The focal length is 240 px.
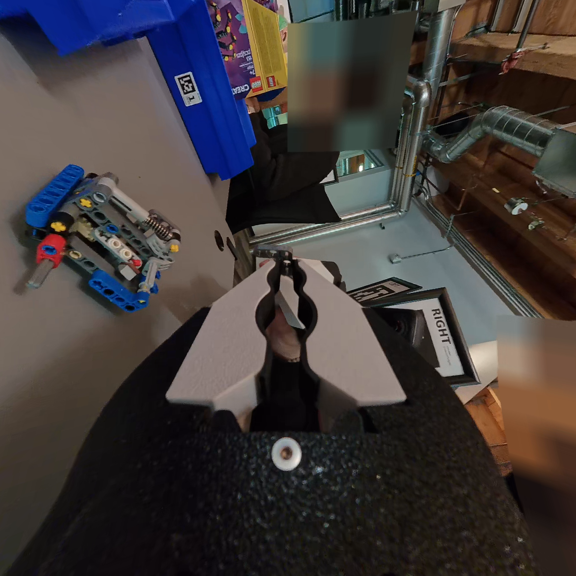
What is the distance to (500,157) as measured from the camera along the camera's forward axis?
2930 millimetres

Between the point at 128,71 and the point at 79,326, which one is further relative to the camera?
the point at 128,71

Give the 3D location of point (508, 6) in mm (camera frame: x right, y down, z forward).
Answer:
(2312, -2946, 2529)

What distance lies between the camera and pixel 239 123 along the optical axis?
17.07 inches

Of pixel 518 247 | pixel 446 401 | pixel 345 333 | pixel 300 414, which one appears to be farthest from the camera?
pixel 518 247

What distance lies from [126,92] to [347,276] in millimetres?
3295

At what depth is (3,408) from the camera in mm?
98

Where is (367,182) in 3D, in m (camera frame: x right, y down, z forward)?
(1.262, -1.688, 3.857)

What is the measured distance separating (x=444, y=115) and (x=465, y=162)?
0.827 m

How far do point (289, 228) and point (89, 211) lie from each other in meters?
4.041

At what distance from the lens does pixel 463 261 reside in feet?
10.376

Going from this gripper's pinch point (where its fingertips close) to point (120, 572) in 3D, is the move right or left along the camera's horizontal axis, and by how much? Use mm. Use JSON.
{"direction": "left", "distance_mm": 25}

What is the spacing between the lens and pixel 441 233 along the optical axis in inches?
139.55

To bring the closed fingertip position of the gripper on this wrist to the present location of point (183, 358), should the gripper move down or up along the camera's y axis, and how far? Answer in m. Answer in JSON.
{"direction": "down", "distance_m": 0.036}

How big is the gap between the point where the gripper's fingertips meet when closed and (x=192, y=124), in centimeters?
43.9

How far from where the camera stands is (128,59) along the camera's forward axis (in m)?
0.247

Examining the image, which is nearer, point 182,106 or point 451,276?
point 182,106

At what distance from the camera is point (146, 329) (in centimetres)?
18.8

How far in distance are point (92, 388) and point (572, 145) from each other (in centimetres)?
254.4

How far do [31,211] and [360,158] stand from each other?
209.91 inches

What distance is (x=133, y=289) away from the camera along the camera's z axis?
16.7cm

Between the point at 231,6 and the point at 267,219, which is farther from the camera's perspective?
the point at 267,219

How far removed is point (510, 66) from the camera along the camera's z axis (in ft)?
6.708

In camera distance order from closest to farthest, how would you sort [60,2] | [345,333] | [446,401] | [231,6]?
[446,401]
[345,333]
[60,2]
[231,6]

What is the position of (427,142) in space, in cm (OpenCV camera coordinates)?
(180.0, -187.0, 310.9)

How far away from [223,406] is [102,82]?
0.919 feet

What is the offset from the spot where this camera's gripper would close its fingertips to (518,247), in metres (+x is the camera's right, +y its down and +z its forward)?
(2.826, -0.477, 2.813)
